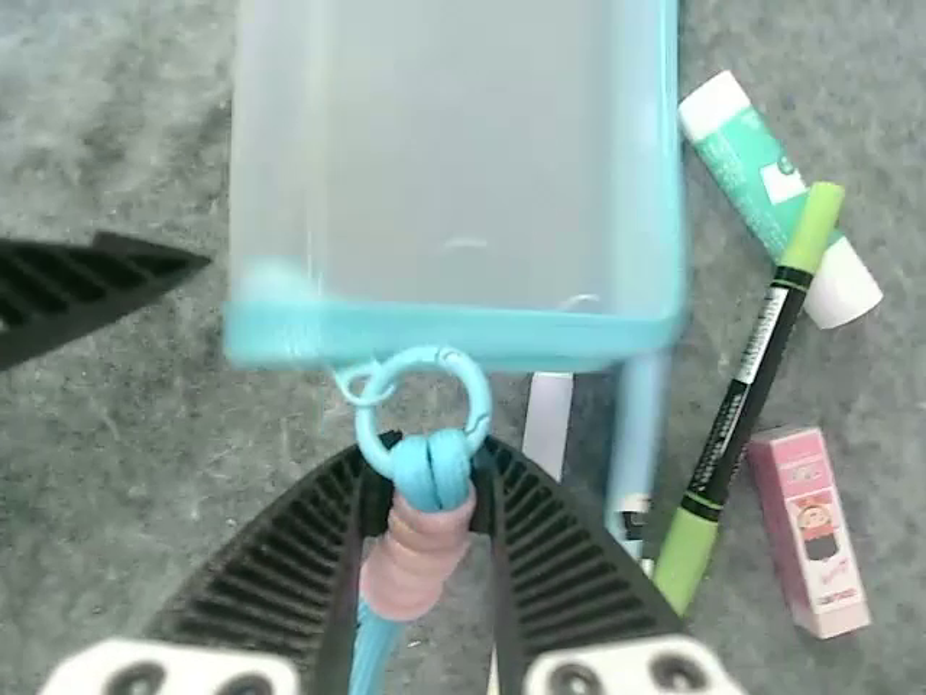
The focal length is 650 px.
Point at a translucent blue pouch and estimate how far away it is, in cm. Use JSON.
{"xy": [450, 161], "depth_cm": 19.6}
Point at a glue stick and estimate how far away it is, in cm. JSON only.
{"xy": [767, 180], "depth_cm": 18.9}
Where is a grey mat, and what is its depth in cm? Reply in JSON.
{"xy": [87, 118], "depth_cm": 18.9}
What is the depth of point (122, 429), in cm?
18.5
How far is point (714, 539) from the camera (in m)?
0.192
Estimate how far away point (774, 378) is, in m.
0.191
